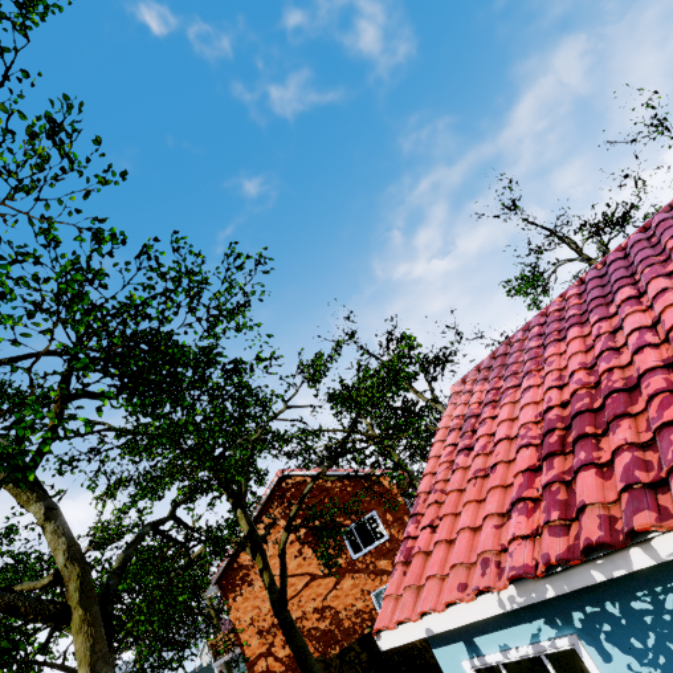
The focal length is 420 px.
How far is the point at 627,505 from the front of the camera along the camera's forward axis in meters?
3.94

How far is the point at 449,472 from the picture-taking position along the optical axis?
800 cm

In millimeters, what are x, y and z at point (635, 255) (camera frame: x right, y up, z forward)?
(5303, 1448, 7223)

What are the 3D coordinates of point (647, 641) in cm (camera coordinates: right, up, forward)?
(321, -314, 434)

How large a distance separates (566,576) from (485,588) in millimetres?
1000

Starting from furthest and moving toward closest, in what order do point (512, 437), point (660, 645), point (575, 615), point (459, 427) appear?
point (459, 427), point (512, 437), point (575, 615), point (660, 645)

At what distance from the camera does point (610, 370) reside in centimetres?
559

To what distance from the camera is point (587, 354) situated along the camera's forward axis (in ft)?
21.4

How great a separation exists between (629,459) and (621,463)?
0.29 feet

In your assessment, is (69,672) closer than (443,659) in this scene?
No

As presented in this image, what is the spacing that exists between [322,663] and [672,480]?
15.5 metres

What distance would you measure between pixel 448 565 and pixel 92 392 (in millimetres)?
7894

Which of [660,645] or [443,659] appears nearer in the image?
[660,645]

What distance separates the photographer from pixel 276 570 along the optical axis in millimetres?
21455

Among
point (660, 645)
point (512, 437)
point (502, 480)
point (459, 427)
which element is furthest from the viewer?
point (459, 427)

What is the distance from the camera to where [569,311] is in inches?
313

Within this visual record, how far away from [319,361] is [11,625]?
14422mm

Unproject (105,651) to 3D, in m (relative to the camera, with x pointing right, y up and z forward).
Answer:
(-3.63, -4.96, 7.06)

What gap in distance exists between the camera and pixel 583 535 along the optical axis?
4.15 metres

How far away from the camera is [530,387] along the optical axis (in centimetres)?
728

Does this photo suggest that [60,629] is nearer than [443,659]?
No

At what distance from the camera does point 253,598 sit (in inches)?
835

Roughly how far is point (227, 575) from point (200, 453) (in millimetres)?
11600
